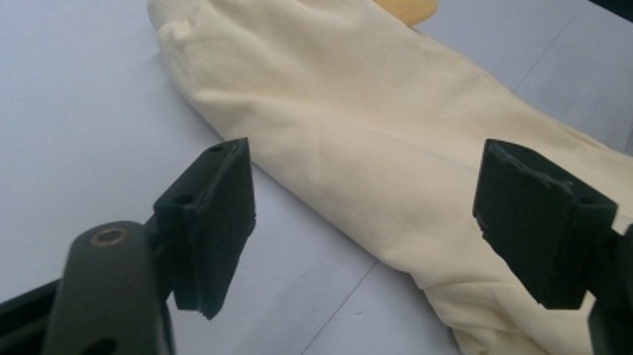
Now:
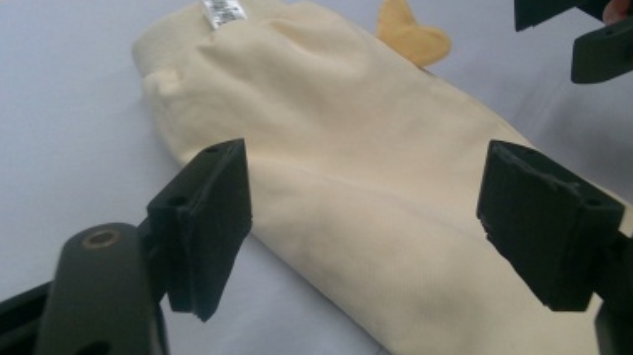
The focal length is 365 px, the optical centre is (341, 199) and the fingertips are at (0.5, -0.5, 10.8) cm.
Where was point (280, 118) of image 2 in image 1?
[282, 64]
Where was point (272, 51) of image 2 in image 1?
[274, 3]
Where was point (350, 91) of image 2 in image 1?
[345, 42]
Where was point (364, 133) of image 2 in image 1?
[359, 81]
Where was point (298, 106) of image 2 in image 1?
[299, 54]
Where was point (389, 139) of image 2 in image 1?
[382, 88]
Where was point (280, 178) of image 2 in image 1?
[283, 114]
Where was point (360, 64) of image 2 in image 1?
[354, 19]
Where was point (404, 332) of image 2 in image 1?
[394, 241]
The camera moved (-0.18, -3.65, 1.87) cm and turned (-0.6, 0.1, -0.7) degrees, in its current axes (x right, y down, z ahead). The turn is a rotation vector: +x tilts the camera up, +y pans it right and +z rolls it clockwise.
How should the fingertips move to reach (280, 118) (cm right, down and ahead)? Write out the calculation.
Same point in image 1: (282, 64)
Lens distortion: small
Without the rotation = (282, 64) rotated by (0.6, -0.1, 0.7) degrees = (283, 59)
Disparity in y = 59 - 118 = -59 px
Pixels from centre = 59 - 199 = -140 px
Depth = (focal length * move down - pixels from centre * move ahead) / disparity = (365 * (-3.65) - (-140) * 1.87) / (-59) = (-1332.25 - (-261.8)) / (-59) = -1070.45 / (-59) = 18.1 cm
Right of the camera = (x - centre x) * depth / focal length = (280 - 341) * 18.1 / 365 = -3.0 cm
Down from the camera = (y - centre y) * depth / focal length = (118 - 199) * 18.1 / 365 = -4.0 cm
From the fingertips = (right, down, depth) - fingertips = (-3.0, -4.0, 18.1) - (0.5, -0.5, 10.8) = (-3.5, -3.5, 7.3) cm
Between the fingers? no
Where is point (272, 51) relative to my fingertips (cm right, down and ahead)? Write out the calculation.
Same point in image 1: (274, 3)
Lens distortion: small
Without the rotation = (274, 3) rotated by (0.6, -0.1, 0.7) degrees = (275, -3)
Disparity in y = -3 - 51 = -54 px
Pixels from centre = -3 - 199 = -202 px
Depth = (focal length * move down - pixels from centre * move ahead) / disparity = (365 * (-3.65) - (-202) * 1.87) / (-54) = (-1332.25 - (-377.74)) / (-54) = -954.51 / (-54) = 17.7 cm
Right of the camera = (x - centre x) * depth / focal length = (272 - 341) * 17.7 / 365 = -3.3 cm
Down from the camera = (y - centre y) * depth / focal length = (51 - 199) * 17.7 / 365 = -7.2 cm
From the fingertips = (right, down, depth) - fingertips = (-3.3, -7.2, 17.7) - (0.5, -0.5, 10.8) = (-3.8, -6.7, 6.9) cm
Between the fingers? no
